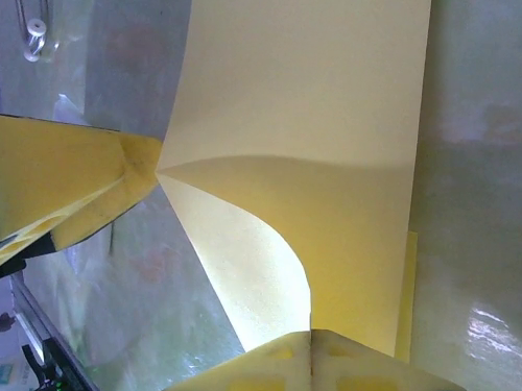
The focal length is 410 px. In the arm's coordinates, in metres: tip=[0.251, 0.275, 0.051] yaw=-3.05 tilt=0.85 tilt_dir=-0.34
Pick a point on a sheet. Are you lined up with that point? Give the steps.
Sheet: pixel (311, 77)
Going straight down, the gripper lands at: (396, 308)
Gap right in the picture ≈ -0.031 m
Gap up in the picture ≈ 0.069 m
Picture right, in the arm's axes = (cos(yaw), sin(yaw)) = (cos(-3.05), sin(-3.05)) = (-0.996, -0.091)
Picture up, in the arm's axes = (-sin(yaw), cos(yaw)) = (0.091, -0.996)
Move = gap right · picture right + gap up · picture up = -0.031 · (-0.996, -0.091) + 0.069 · (0.091, -0.996) = (0.037, -0.066) m
Target = tip + move = (0.251, 0.275) + (0.037, -0.066) = (0.288, 0.209) m
Distance to move = √(0.037² + (-0.066)²) = 0.076 m
Lined up (within 0.02 m)? 0.076 ≥ 0.02, so no
